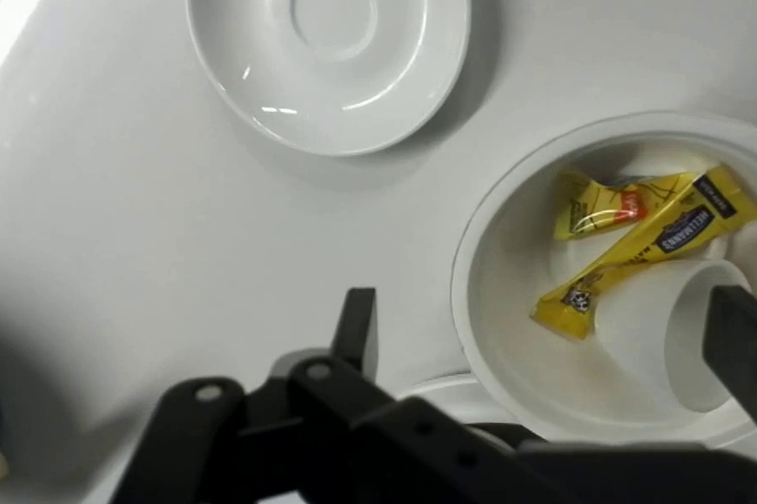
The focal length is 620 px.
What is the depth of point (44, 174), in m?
0.33
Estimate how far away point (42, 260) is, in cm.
34.8
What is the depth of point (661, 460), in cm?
9.4
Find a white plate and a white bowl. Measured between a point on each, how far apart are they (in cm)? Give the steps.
White plate: at (330, 4), depth: about 26.5 cm
White bowl: at (554, 380), depth: about 29.1 cm
Offset in the image plane: about 19.7 cm
Depth offset = 29.1 - 26.5 = 2.6 cm
Total distance = sqrt(offset in the image plane^2 + depth offset^2) = sqrt(19.7^2 + 2.6^2) = 19.9 cm
